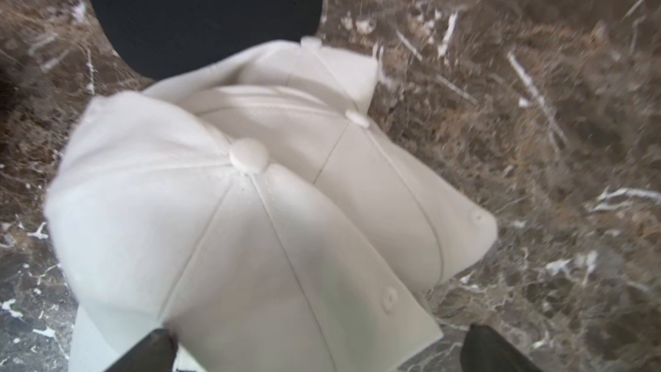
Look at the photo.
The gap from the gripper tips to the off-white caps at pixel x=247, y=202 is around 4.9 centimetres.
